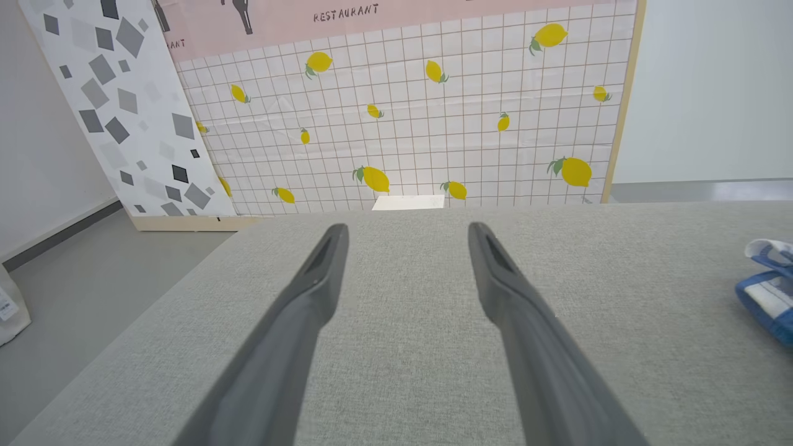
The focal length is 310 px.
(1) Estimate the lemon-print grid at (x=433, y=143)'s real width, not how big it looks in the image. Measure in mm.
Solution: 468 mm
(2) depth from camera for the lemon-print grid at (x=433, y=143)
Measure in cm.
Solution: 90.7 cm
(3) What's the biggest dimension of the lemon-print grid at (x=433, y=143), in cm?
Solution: 125.8 cm
